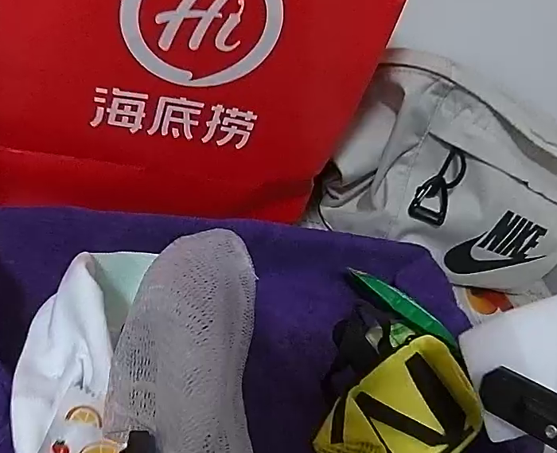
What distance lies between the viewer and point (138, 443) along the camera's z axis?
0.328 ft

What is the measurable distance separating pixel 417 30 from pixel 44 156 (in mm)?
349

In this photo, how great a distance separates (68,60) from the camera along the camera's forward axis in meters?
0.236

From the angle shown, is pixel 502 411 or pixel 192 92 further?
pixel 192 92

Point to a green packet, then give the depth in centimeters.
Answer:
[394,302], 31.7 centimeters

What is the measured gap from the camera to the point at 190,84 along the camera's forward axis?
0.874 ft

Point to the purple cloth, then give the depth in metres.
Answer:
(286,279), 0.339 metres

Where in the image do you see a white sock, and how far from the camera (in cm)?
[60, 350], 20.4 cm

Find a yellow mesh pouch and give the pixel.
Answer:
(402, 418)

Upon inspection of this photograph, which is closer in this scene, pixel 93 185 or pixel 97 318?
pixel 97 318

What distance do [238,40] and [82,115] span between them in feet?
0.320

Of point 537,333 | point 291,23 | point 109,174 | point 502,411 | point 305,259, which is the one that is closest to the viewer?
point 502,411

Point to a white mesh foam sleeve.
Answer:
(187, 326)

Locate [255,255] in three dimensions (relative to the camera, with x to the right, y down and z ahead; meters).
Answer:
(-0.015, 0.019, 0.325)

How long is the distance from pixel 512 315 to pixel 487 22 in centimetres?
37.6

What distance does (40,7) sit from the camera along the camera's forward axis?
0.694 ft

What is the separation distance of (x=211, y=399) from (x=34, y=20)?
208mm

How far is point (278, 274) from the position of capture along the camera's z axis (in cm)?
33.6

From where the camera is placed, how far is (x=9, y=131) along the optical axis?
255 mm

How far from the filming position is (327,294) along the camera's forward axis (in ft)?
1.145

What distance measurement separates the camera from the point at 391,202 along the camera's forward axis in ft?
1.250

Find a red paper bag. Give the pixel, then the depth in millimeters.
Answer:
[199, 8], 237 millimeters

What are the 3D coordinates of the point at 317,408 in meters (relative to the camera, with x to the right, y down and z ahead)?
(0.025, 0.105, 0.275)
